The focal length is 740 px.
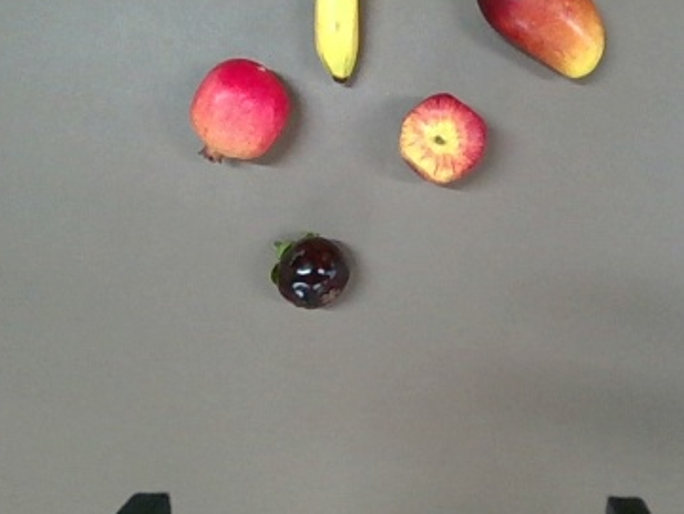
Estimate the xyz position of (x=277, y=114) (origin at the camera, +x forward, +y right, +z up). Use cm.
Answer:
(59.9, -5.0, 11.4)

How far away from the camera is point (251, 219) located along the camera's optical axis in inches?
26.05

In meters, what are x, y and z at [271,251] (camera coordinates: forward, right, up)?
(0.663, -0.060, 0.005)

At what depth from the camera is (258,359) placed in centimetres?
67.7

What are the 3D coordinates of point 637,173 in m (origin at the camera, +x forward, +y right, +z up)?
(0.602, 0.253, 0.072)

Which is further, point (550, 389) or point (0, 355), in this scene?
point (0, 355)

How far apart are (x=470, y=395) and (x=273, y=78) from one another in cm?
32.1

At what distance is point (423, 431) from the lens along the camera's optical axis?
2.172 feet

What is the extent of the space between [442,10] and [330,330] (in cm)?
29.4

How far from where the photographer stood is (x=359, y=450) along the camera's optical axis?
674 mm

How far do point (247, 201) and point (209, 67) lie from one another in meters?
0.119

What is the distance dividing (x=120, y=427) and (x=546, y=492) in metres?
0.396

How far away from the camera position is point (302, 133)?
64.5 centimetres

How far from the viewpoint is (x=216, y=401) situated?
0.688 meters

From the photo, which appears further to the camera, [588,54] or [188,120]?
[188,120]

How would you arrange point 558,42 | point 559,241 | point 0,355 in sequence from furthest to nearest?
point 0,355
point 559,241
point 558,42

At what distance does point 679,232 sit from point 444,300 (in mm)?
212

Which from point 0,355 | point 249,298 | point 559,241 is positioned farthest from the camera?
point 0,355

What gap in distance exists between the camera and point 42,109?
677 millimetres

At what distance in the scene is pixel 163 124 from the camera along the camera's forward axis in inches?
26.08

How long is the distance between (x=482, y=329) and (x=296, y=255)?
0.574 ft

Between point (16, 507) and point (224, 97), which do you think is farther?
point (16, 507)

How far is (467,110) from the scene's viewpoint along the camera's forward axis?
0.566 m
